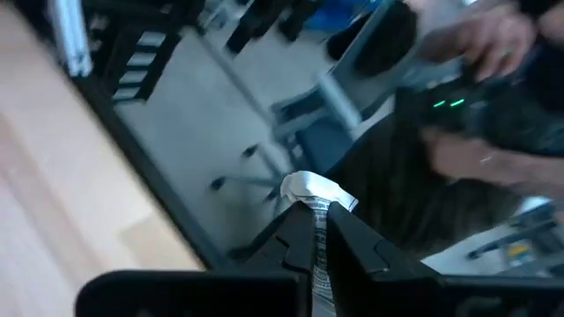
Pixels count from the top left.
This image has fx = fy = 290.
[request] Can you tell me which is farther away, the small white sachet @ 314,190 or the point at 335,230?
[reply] The small white sachet @ 314,190.
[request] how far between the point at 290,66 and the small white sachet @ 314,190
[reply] About 111.0 inches.
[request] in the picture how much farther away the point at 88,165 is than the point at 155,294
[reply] About 9.4 inches.
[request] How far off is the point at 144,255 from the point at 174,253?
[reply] About 1.2 inches.
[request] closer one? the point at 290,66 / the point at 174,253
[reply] The point at 174,253.
